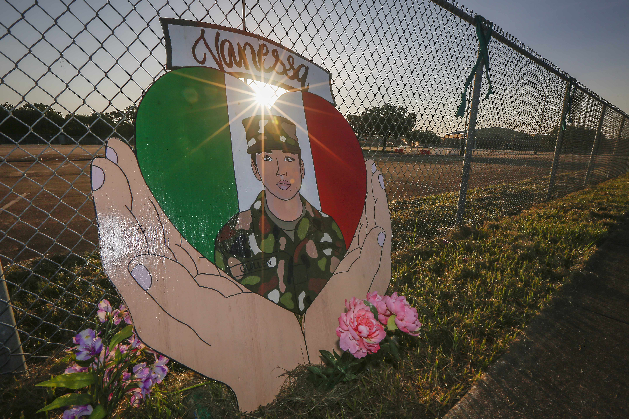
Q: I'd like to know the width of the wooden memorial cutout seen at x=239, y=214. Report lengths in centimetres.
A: Approximately 111.4 cm.
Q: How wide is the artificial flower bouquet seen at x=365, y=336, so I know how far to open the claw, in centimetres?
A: Approximately 24.1 cm.
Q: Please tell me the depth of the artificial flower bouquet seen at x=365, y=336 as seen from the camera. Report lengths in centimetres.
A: Approximately 101.6 cm.
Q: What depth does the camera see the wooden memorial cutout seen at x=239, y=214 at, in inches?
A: Approximately 40.2 in.
